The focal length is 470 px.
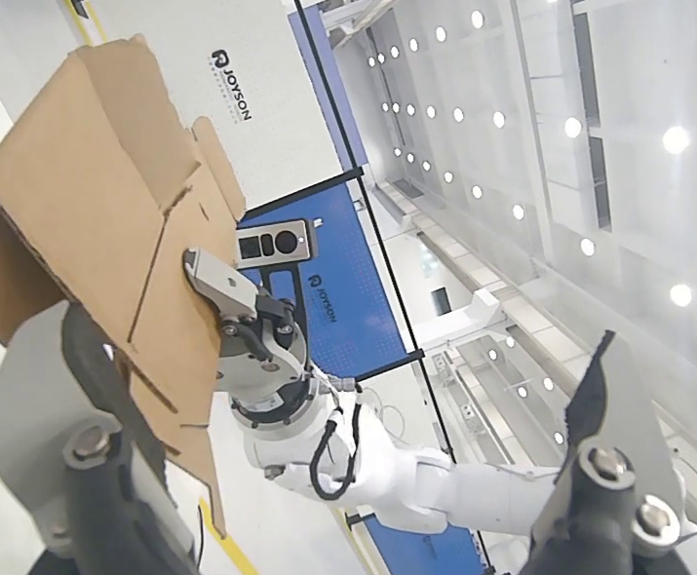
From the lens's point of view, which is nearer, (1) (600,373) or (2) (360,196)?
(1) (600,373)

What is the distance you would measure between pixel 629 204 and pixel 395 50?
4.166 metres

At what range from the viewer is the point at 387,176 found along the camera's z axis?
7704 millimetres

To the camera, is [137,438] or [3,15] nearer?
[137,438]

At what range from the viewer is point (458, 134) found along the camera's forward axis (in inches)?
272.04

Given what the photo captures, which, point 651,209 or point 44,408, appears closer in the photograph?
point 44,408

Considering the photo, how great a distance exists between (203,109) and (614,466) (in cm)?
316.7

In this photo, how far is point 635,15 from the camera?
379.8cm

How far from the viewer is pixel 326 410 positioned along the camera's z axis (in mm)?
356

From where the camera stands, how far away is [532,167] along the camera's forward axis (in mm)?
5581

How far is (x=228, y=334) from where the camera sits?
0.279 meters

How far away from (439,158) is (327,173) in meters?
4.888

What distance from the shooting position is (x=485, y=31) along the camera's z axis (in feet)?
18.332

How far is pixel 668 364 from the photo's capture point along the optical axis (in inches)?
181.38

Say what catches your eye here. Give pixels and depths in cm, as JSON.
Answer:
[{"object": "carton", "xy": [74, 211], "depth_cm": 15.3}]

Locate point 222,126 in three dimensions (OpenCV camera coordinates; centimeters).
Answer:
(-77.5, -99.2, 293.9)

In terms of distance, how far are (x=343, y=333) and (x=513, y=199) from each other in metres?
3.832

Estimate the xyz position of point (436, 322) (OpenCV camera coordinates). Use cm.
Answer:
(120.7, 47.8, 640.4)
